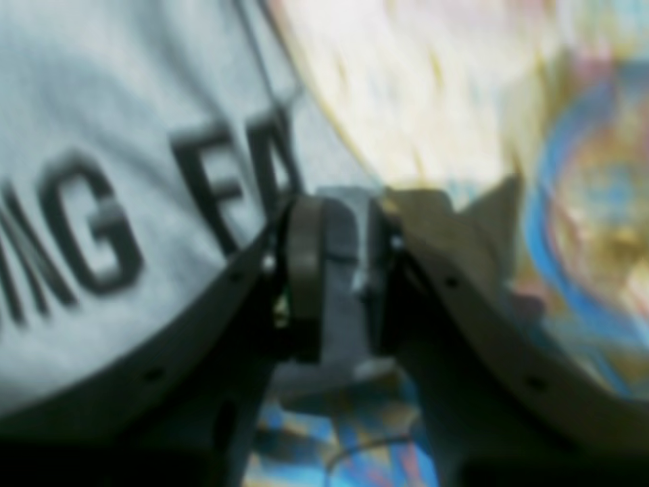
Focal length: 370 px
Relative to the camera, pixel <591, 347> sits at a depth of 118mm.
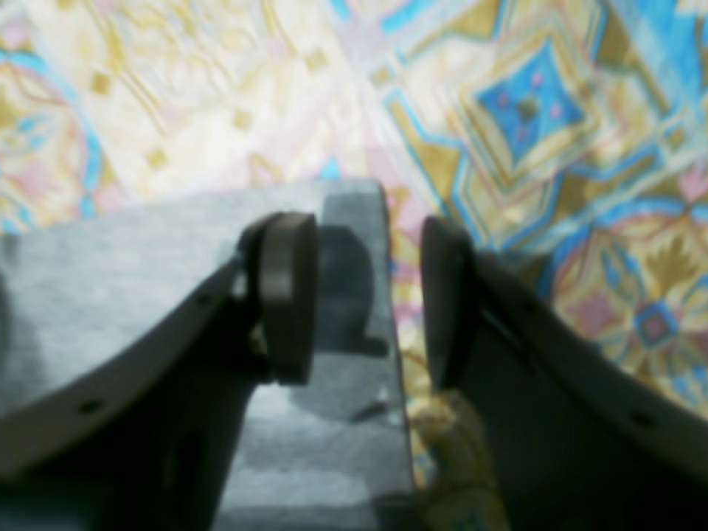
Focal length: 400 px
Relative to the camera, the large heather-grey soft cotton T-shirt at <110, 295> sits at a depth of 157mm.
